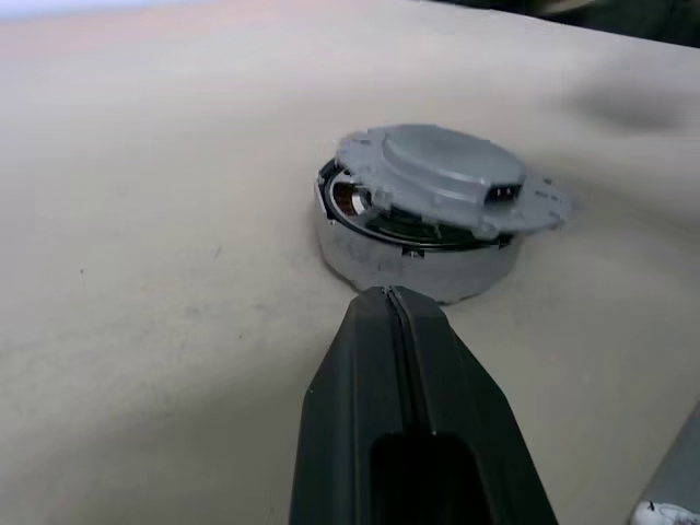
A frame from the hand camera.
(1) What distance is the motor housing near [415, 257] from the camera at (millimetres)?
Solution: 149 mm
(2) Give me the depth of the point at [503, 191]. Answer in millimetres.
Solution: 151 mm
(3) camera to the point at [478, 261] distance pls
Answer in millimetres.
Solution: 153 mm
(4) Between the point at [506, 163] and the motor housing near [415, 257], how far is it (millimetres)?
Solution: 51 mm
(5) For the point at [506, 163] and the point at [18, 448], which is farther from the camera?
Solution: The point at [506, 163]
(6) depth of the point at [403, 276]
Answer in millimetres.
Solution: 155 mm
